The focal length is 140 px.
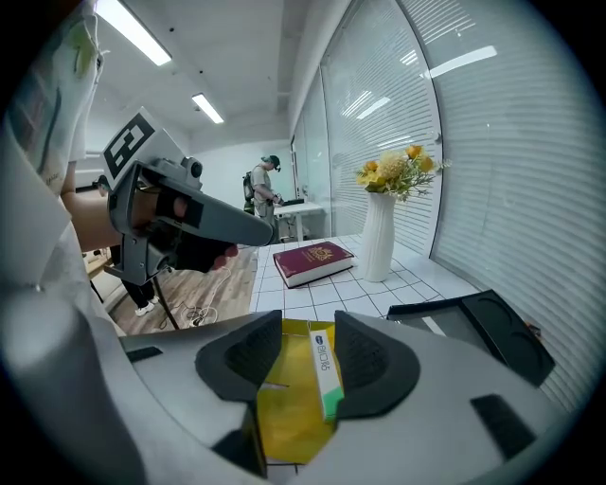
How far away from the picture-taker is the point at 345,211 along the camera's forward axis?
1211 millimetres

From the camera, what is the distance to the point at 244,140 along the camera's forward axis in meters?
3.588

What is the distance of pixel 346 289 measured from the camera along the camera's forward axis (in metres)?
0.357

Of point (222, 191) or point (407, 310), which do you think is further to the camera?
point (222, 191)

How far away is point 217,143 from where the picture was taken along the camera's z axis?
3.457 metres

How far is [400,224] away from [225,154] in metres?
4.878

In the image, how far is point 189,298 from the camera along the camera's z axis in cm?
135.2

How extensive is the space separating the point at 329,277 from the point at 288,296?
13.8 centimetres

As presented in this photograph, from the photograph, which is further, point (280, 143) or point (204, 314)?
point (280, 143)

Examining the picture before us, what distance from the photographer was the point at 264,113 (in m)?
3.374

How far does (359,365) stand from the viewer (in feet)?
0.235

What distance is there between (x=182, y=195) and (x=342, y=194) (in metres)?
1.264

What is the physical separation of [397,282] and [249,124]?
515.6cm

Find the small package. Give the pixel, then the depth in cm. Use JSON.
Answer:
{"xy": [324, 365], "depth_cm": 12.9}

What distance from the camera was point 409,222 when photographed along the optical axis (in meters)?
0.537

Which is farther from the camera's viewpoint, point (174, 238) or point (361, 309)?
point (361, 309)

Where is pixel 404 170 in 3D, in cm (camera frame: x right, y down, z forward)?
(19.4, -14.0, 22.9)

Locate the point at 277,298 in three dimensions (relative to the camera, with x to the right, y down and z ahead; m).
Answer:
(-0.069, 0.144, 0.341)
